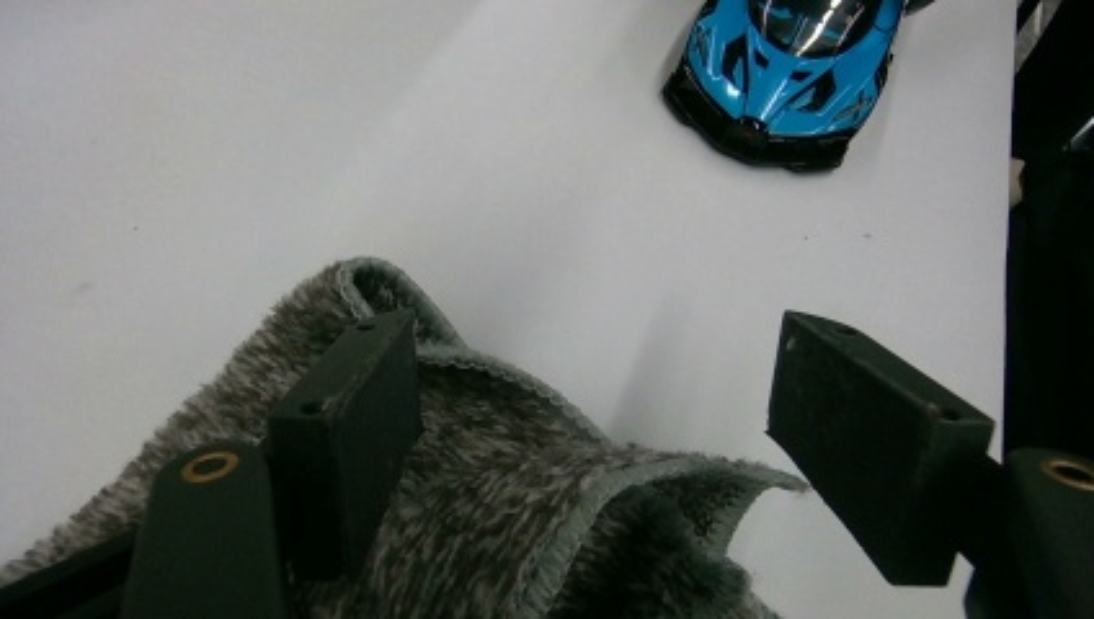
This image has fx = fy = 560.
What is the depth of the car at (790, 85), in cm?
18.3
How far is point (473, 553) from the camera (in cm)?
9.4
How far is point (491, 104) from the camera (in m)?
0.20
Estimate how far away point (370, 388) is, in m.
0.07
